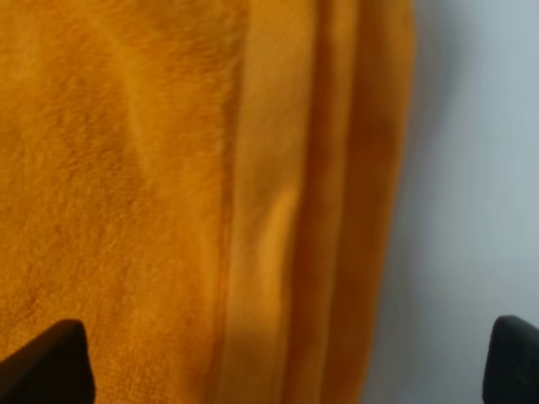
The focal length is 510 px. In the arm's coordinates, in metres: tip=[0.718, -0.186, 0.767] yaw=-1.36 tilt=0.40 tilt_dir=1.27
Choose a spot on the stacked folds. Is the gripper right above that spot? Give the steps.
Stacked folds: pixel (278, 210)
Going straight down, the gripper lands at: (294, 313)
Error right in the image ≈ -0.006 m
Error up in the image ≈ 0.026 m
Image right, in the arm's axes = (cos(yaw), sin(yaw)) = (cos(-1.36), sin(-1.36)) = (0.209, -0.978)
Image up, in the arm's axes = (-sin(yaw), cos(yaw)) = (0.978, 0.209)
Move = error right × image right + error up × image up = -0.006 × (0.209, -0.978) + 0.026 × (0.978, 0.209) = (0.024, 0.011) m
Target = tip + move = (0.718, -0.186) + (0.024, 0.011) = (0.742, -0.175) m
Length of the move = √(0.024² + 0.011²) = 0.026 m
Lined up (within 0.02 m)? 0.026 ≥ 0.02, so no
